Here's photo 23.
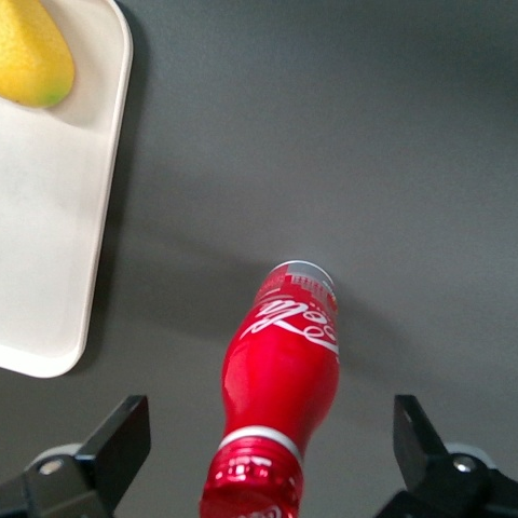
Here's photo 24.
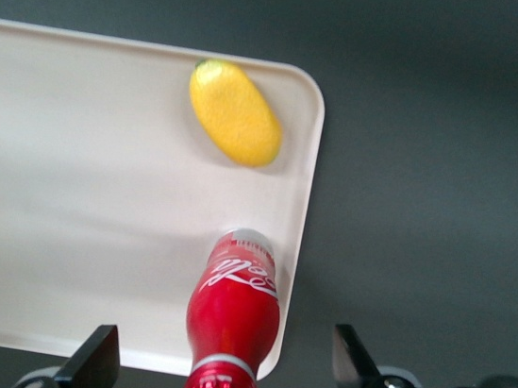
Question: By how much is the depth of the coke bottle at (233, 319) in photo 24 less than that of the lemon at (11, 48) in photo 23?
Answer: 47 mm

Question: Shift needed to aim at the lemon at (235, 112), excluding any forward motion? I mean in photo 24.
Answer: 3 mm right / 103 mm up

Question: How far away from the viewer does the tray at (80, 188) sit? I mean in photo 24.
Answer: 298 mm

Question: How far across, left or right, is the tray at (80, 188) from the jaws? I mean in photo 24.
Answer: 126 mm left

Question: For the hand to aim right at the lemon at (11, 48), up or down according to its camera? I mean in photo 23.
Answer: up

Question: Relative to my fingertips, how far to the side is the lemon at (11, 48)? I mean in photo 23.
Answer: 137 mm left

